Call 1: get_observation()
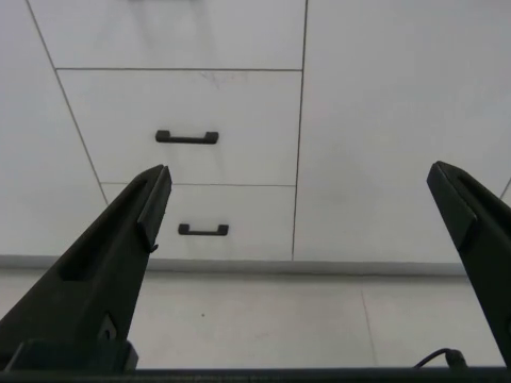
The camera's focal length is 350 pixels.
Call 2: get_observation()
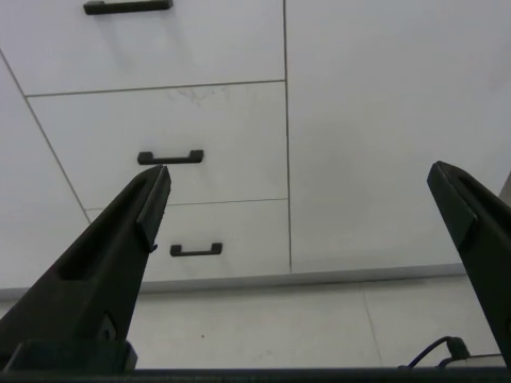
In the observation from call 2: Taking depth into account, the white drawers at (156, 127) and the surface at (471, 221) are 0.493 m apart.
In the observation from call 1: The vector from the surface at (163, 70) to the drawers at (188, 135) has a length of 0.108 m.
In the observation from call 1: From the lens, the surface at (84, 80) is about 0.545 m away.
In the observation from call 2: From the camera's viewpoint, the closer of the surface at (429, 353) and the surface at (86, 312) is the surface at (86, 312).
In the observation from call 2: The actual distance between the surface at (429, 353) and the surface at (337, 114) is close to 0.528 m.
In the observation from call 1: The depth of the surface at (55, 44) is 0.517 m.
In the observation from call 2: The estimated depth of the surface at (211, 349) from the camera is 0.726 m.
